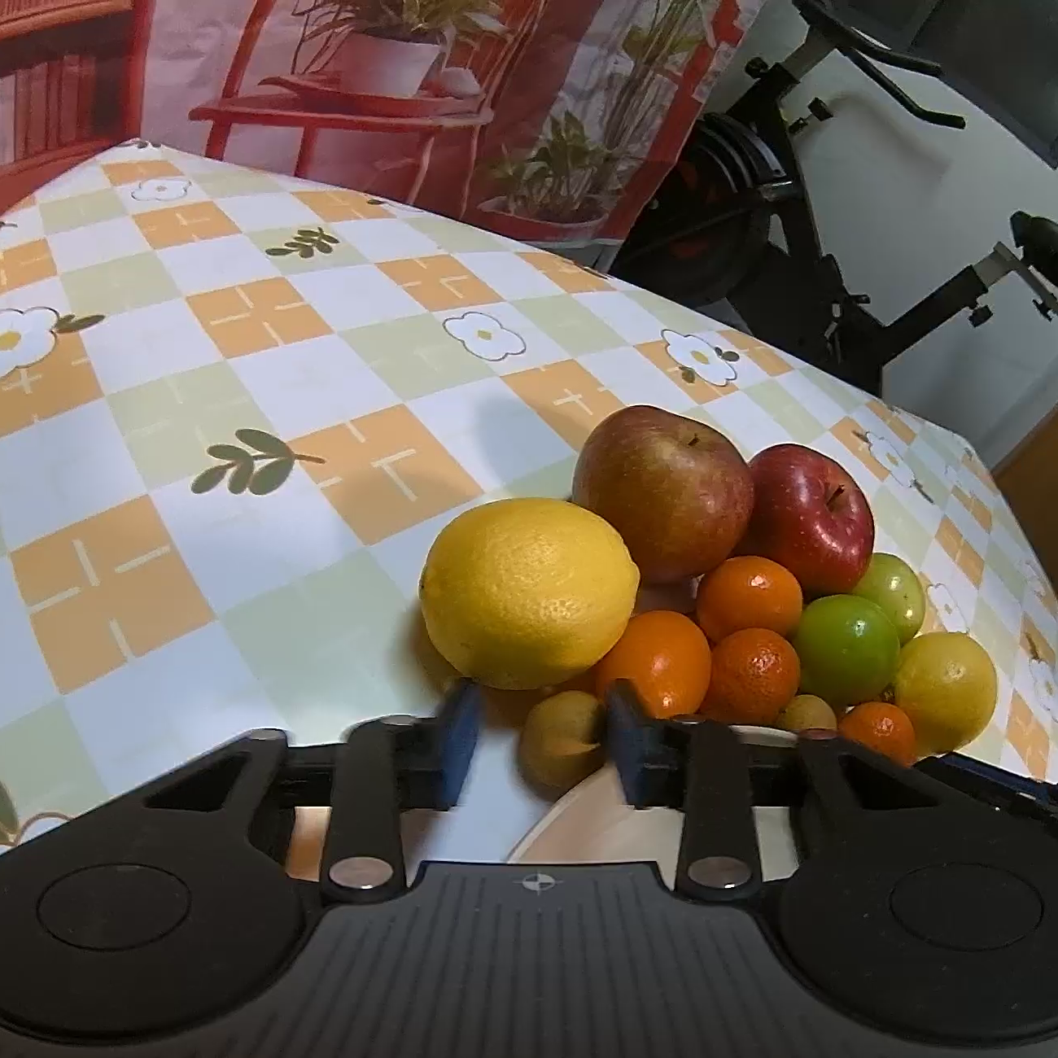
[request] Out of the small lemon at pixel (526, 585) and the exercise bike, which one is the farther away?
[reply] exercise bike
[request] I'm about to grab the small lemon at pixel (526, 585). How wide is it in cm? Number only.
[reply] 6.2
